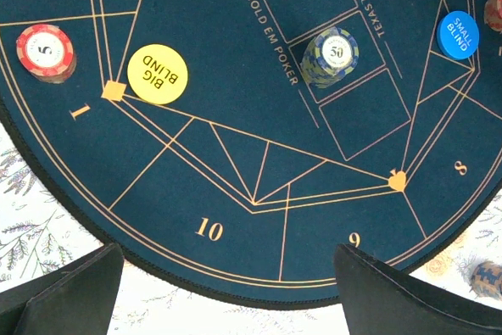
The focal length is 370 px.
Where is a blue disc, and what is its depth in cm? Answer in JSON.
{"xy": [459, 34], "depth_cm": 38.3}
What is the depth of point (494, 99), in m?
0.402
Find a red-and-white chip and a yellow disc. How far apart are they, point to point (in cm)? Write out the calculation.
Red-and-white chip: at (44, 45), depth ~ 28.0 cm
Yellow disc: at (157, 65), depth ~ 31.3 cm
Gap in the image plane ~ 8.1 cm
Depth gap = 31.3 - 28.0 = 3.3 cm
Distance = sqrt(gap in the image plane**2 + depth gap**2) = sqrt(8.1**2 + 3.3**2) = 8.7 cm
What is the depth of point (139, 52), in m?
0.310
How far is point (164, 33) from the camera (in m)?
0.317
